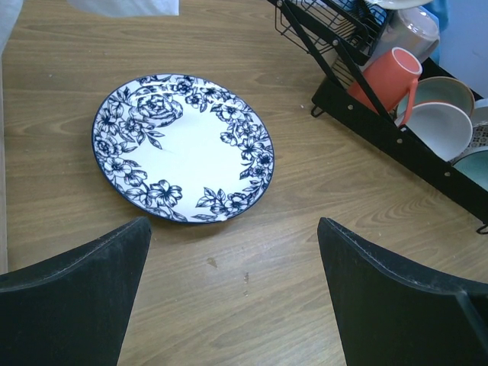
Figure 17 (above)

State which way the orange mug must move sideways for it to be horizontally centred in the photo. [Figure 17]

left

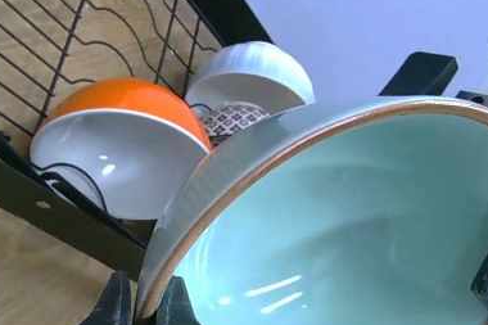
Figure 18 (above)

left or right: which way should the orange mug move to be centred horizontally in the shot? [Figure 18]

right

